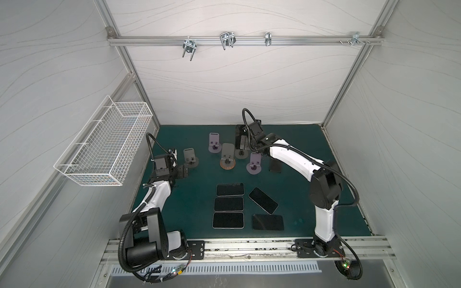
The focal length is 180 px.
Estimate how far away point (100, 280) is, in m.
0.688
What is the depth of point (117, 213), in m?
0.838
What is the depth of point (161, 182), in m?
0.612
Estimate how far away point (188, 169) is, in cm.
84.9
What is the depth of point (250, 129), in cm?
70.3
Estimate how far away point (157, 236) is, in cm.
42.5
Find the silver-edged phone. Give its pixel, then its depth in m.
(256, 195), 0.910 m
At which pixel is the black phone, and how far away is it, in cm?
(260, 222), 104.9 cm
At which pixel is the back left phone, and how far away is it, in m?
(239, 189), 0.919 m
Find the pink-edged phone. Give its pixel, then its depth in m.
(236, 204), 0.891 m
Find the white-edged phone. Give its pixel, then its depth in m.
(231, 220), 0.833 m
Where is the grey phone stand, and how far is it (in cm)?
(190, 160), 99.6 cm
